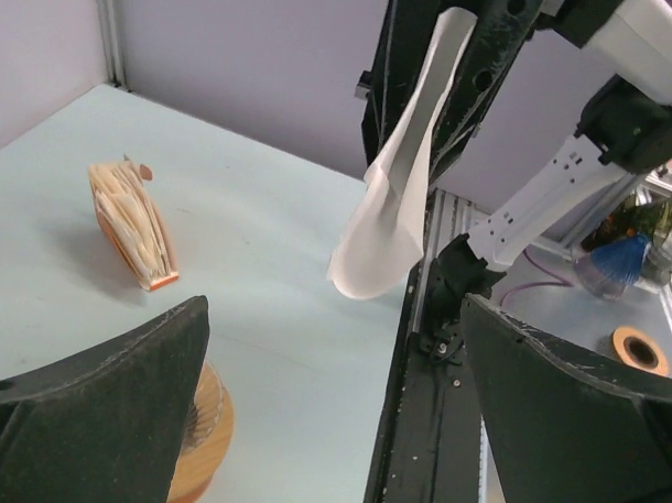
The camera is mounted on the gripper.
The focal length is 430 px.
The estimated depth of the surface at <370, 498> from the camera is 49.8 cm.
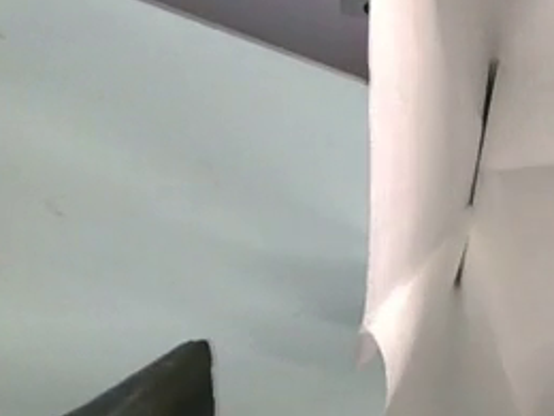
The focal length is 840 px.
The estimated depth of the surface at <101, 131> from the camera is 71.7 cm.
